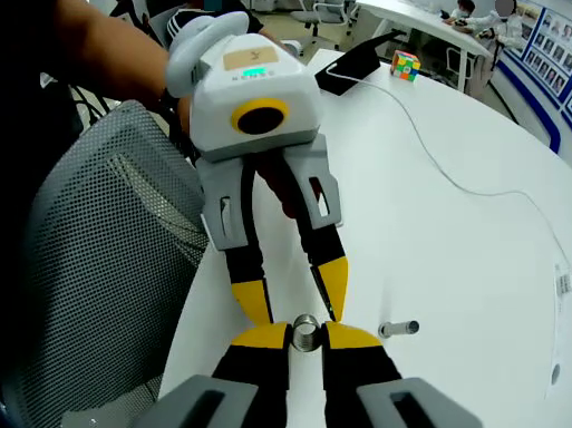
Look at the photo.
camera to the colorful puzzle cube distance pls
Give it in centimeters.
43.7

